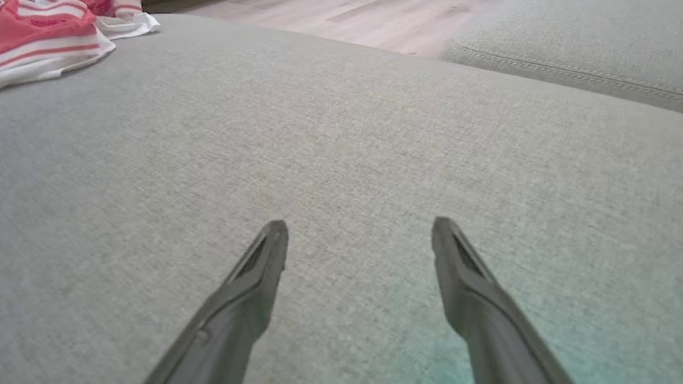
[INFO] measured depth of the surface at x=424, y=138: 19.1 cm
[INFO] line length the surface at x=610, y=135 to the surface at x=255, y=11: 206.3 cm
[INFO] 3D distance between the surface at x=461, y=134 and the garment at x=12, y=24: 38.7 cm
[INFO] spatial distance the surface at x=324, y=51 to the surface at x=581, y=377: 30.2 cm
